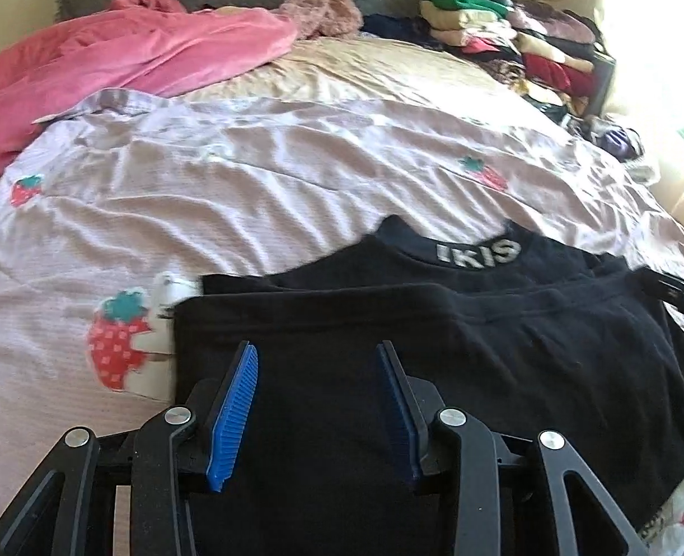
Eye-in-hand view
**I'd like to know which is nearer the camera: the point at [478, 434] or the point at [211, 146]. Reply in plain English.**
It's the point at [478, 434].

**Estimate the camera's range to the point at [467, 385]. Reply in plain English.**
Roughly 17.4 cm from the viewpoint.

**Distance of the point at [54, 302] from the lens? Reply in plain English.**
18.5 cm.

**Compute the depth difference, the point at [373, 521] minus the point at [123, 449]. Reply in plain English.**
by 5.4 cm

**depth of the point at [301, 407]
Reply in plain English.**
Close to 15.4 cm.

